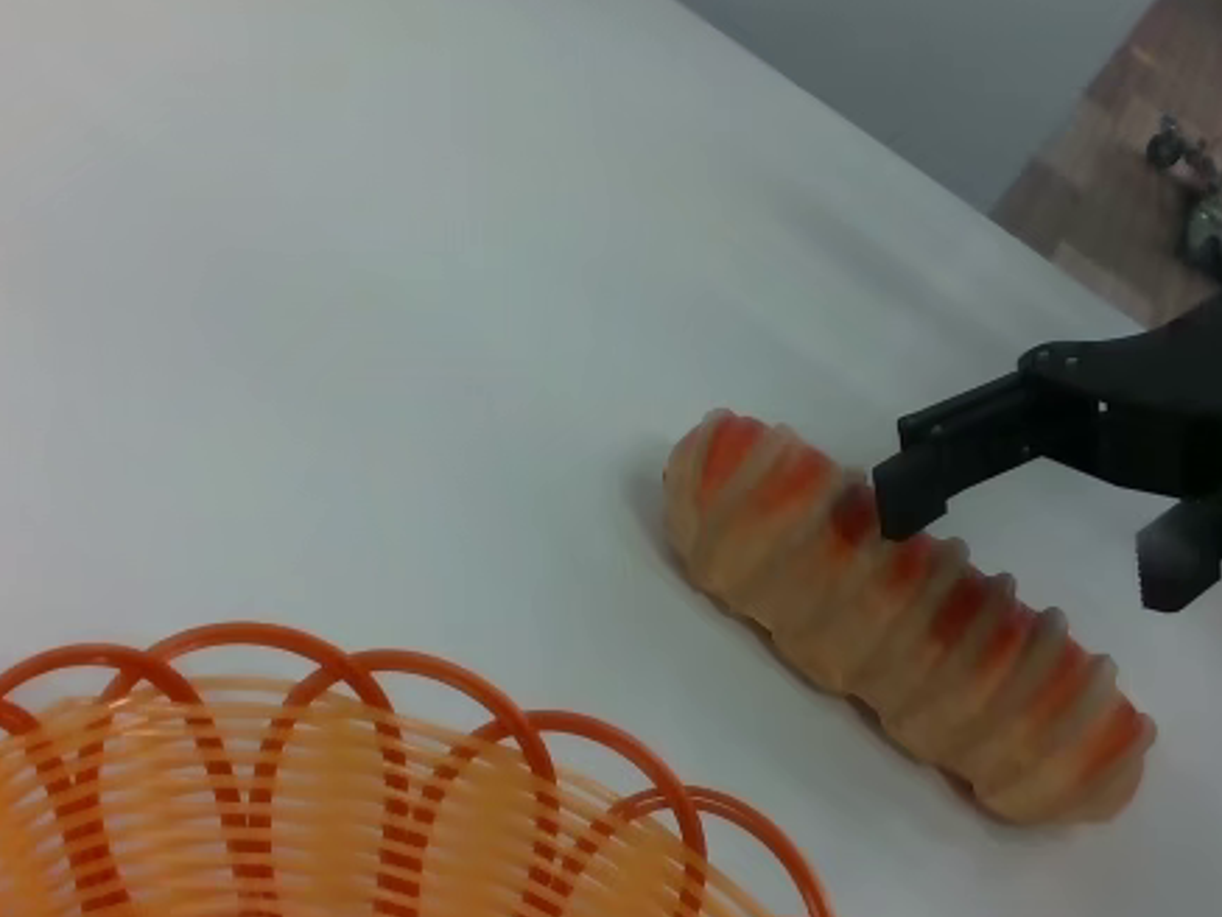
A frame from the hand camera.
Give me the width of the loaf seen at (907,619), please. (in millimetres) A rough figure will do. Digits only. 46
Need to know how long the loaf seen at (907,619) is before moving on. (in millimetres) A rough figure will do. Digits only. 137
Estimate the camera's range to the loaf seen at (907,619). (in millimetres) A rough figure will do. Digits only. 401
